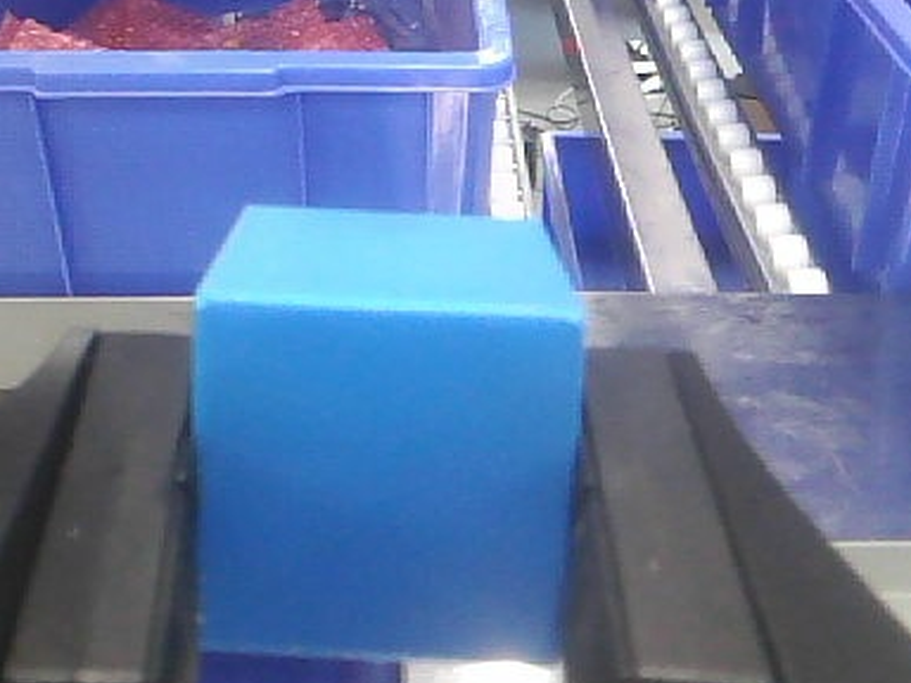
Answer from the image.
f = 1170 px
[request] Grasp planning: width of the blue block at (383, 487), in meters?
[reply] Approximately 0.034 m.
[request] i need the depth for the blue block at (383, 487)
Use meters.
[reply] Approximately 0.104 m.
